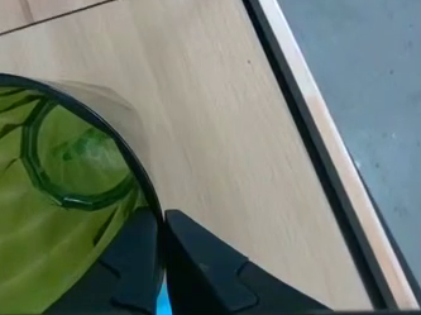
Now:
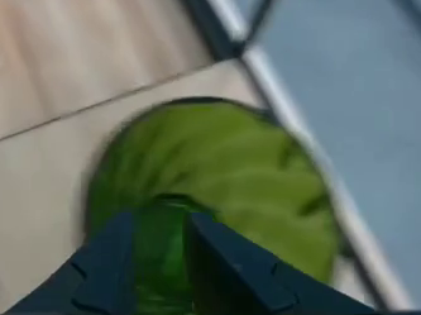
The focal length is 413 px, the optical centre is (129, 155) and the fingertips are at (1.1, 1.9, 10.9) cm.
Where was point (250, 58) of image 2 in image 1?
out of view
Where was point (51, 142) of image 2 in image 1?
[21, 48]
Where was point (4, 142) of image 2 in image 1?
out of view
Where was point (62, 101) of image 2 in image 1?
[42, 7]
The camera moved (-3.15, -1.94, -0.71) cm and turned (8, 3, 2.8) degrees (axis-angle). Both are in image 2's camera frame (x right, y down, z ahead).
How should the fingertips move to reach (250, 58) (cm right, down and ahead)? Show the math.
Same point in image 1: out of view, so can't triangulate
Estimated depth ~ 31.0 cm
Right of the camera = (x - centre x) * depth / focal length = (250 - 129) * 31.0 / 413 = 9.1 cm
Down from the camera = (y - centre y) * depth / focal length = (58 - 155) * 31.0 / 413 = -7.3 cm
Offset = (right, down, depth) - fingertips = (9.1, -7.3, 31.0) - (1.1, 1.9, 10.9) = (8.0, -9.2, 20.1) cm
Between the fingers? no
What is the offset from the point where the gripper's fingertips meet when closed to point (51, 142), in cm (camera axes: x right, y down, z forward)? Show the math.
Same point in image 1: (21, 48)
Lens distortion: small
With the camera's turn undone = (21, 48) rotated by (-8, -3, -2.8) degrees = (-3, 112)
Disparity in x = -3 - 51 = -54 px
Pixels from centre = -3 - 129 = -132 px
Depth = (focal length * move right - pixels from centre * move ahead) / disparity = (413 * (-3.15) - (-132) * (-0.71)) / (-54) = (-1300.95 - 93.72) / (-54) = -1394.67 / (-54) = 25.8 cm
Right of the camera = (x - centre x) * depth / focal length = (51 - 129) * 25.8 / 413 = -4.9 cm
Down from the camera = (y - centre y) * depth / focal length = (142 - 155) * 25.8 / 413 = -0.8 cm
Offset = (right, down, depth) - fingertips = (-4.9, -0.8, 25.8) - (1.1, 1.9, 10.9) = (-6.0, -2.7, 14.9) cm
Between the fingers? no
